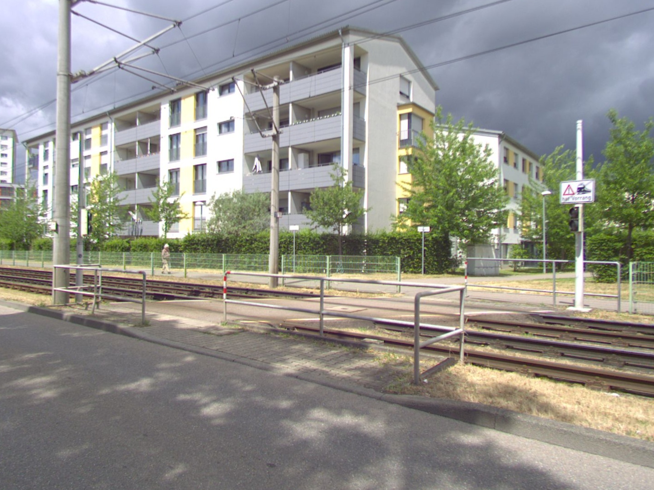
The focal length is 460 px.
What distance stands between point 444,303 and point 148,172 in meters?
32.3

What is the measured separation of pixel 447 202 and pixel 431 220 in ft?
4.07

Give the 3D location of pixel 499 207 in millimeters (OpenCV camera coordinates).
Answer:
(8947, -1924, 24888)

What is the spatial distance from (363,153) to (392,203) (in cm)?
424

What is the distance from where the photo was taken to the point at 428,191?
26.7m

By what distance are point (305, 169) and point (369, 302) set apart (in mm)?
18173

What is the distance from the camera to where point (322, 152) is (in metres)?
29.5

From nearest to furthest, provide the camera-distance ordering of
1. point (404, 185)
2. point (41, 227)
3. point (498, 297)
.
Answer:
point (498, 297)
point (404, 185)
point (41, 227)

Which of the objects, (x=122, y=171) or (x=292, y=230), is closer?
(x=292, y=230)

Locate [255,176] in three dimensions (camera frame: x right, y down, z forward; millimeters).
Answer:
(-5072, -4739, 31873)

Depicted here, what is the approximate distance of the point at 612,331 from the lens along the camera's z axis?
924cm

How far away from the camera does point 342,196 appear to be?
21.0 meters

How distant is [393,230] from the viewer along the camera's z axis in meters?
27.4

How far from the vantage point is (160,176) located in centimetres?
3627

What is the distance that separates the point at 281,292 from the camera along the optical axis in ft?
50.9

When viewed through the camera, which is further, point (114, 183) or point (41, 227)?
point (41, 227)

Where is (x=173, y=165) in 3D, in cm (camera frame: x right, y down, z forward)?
(-1220, -614, 3524)

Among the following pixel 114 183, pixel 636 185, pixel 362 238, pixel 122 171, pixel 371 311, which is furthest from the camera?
pixel 122 171

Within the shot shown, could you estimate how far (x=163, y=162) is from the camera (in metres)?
36.1

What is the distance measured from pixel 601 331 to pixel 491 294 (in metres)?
5.00

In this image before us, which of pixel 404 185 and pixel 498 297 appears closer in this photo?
pixel 498 297

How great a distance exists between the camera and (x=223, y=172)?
3235 centimetres

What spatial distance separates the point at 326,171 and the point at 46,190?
38898mm
